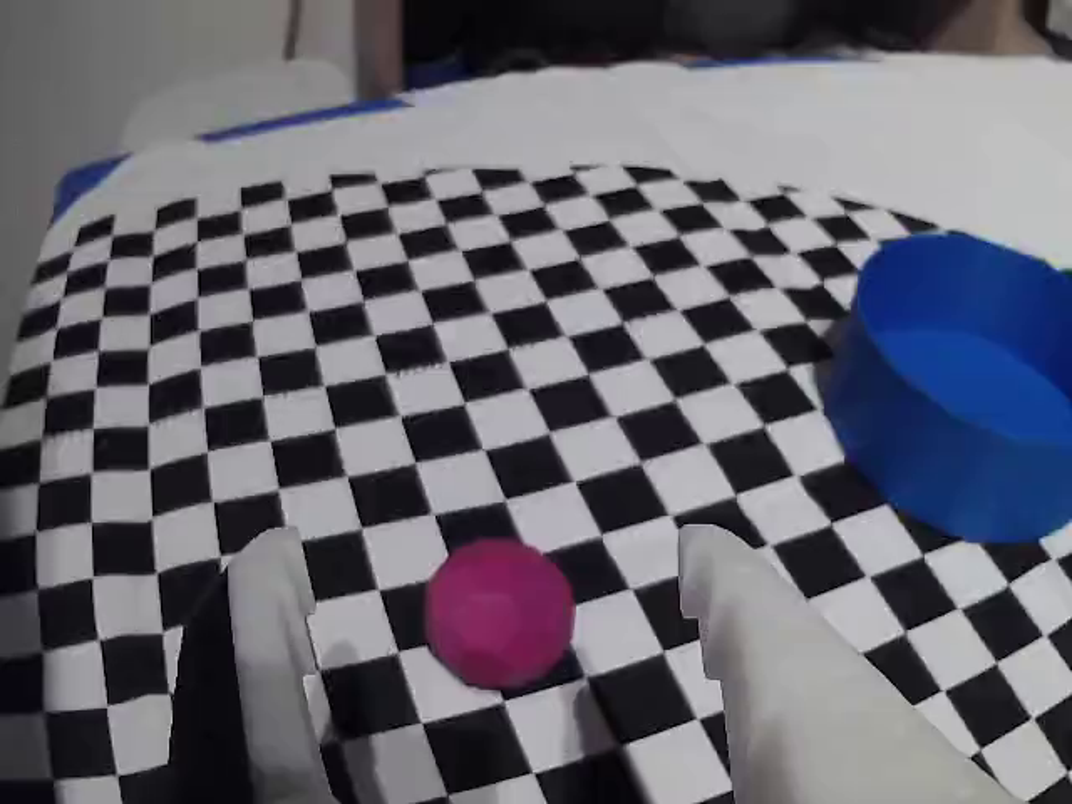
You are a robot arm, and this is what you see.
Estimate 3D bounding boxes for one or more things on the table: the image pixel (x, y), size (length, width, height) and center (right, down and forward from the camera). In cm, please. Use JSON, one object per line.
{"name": "magenta faceted ball", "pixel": [499, 615], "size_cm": [3.0, 3.0, 2.9], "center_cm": [-0.8, 5.3, 20.2]}

